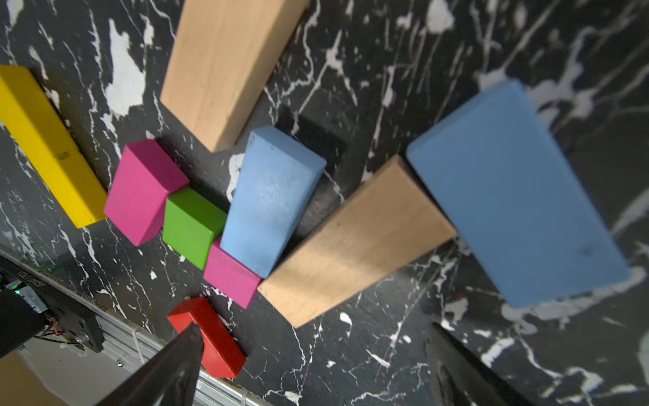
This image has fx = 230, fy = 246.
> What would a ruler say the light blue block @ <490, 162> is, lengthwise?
Approximately 6.2 cm
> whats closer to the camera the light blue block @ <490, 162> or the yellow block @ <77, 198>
The light blue block
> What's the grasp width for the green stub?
Approximately 3.0 cm
